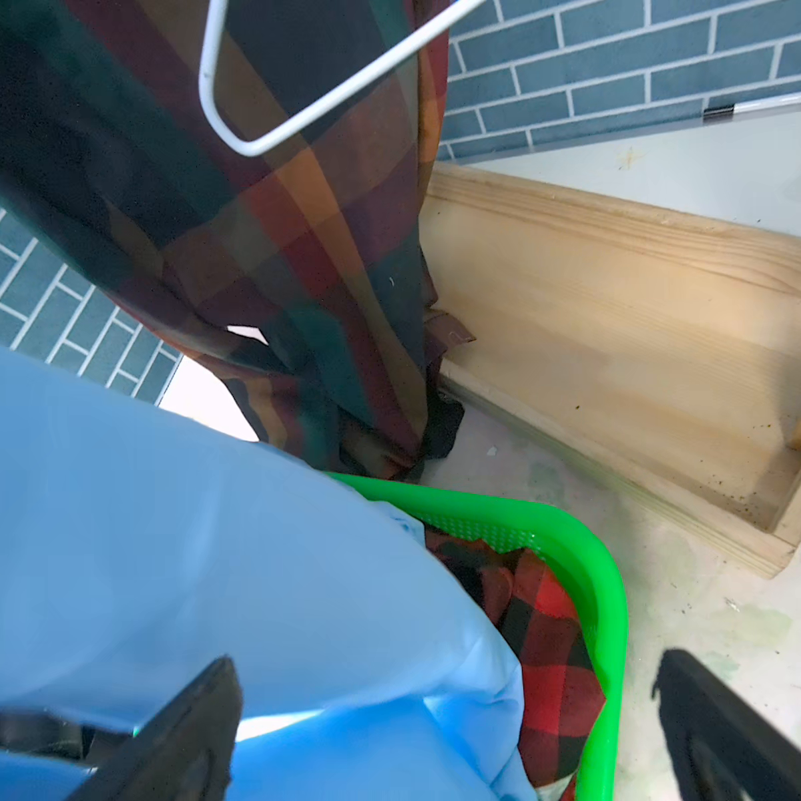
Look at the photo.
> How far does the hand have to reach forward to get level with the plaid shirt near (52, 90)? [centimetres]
about 26.5 centimetres
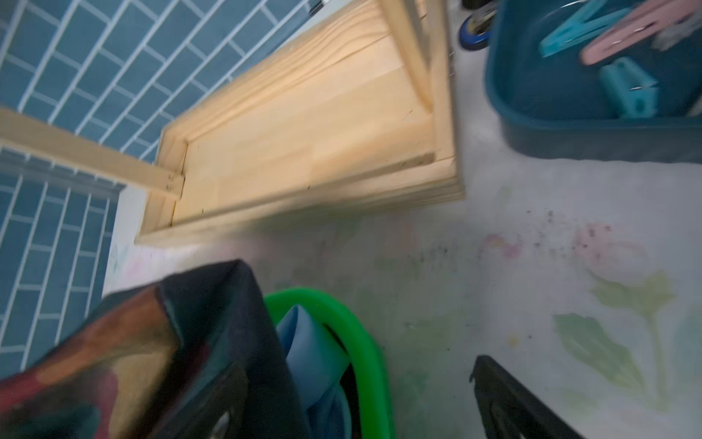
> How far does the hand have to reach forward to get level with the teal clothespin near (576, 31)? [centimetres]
about 19.3 centimetres
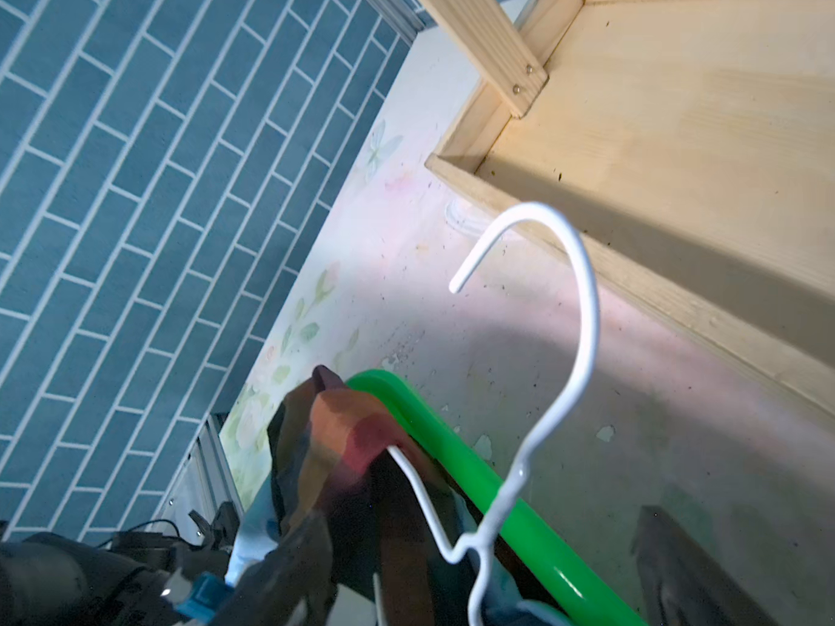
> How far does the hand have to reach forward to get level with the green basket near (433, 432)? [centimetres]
about 10.4 centimetres
